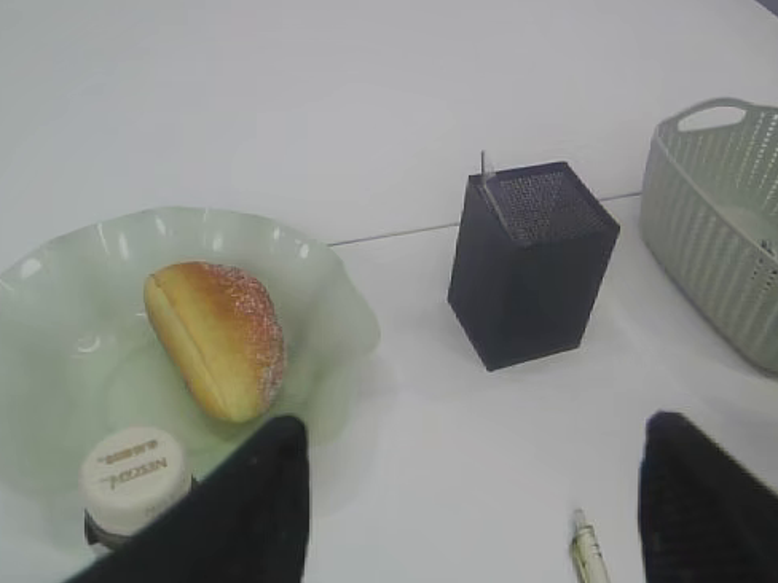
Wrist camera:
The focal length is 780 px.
Query: The black pen holder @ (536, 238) within 100 mm of the fingers' ends?
Result: no
